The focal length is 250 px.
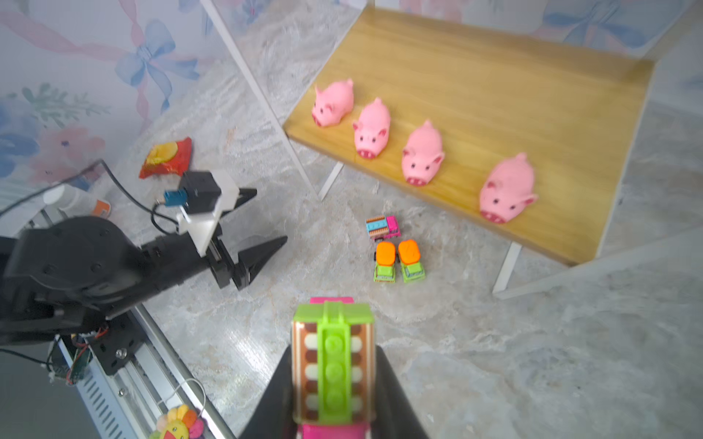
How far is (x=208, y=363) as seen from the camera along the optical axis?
1.187 feet

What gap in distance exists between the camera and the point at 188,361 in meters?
0.368

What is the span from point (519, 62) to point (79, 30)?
69.7 cm

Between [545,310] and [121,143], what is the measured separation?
2.822 feet

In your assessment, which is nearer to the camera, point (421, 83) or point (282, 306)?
point (421, 83)

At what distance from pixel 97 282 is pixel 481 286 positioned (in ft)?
1.338

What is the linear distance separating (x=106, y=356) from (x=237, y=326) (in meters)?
0.215

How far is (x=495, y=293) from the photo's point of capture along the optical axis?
12.31 inches

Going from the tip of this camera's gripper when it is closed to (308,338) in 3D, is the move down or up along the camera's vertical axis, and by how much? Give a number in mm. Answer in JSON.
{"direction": "up", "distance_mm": 20}

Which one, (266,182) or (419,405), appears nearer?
(419,405)

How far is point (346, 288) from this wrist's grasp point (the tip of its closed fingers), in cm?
27.2

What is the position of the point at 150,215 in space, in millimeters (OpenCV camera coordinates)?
(-350, -5, 474)

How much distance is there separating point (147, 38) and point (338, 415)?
73.5cm

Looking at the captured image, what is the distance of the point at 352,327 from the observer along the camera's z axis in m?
0.067

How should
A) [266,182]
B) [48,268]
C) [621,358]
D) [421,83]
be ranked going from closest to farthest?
[48,268] < [421,83] < [621,358] < [266,182]

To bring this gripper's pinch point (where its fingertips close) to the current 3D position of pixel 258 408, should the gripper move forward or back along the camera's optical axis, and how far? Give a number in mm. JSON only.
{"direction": "back", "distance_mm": 35}

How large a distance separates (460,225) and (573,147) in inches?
6.73

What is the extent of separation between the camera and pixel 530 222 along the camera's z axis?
0.190 meters

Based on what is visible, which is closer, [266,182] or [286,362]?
[286,362]

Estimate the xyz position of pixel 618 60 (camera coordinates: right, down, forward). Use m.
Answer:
(0.257, -0.133, 0.222)

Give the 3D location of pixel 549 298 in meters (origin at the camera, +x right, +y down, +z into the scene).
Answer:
(0.274, 0.095, 0.310)

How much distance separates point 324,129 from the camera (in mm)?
259

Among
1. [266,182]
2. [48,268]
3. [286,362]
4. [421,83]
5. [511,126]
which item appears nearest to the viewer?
[286,362]

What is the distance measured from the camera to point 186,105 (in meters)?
0.563

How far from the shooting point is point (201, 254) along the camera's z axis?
11.09 inches

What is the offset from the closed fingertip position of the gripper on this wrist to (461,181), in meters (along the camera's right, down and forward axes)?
(0.112, -0.080, 0.117)

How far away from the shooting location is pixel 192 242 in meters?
0.288
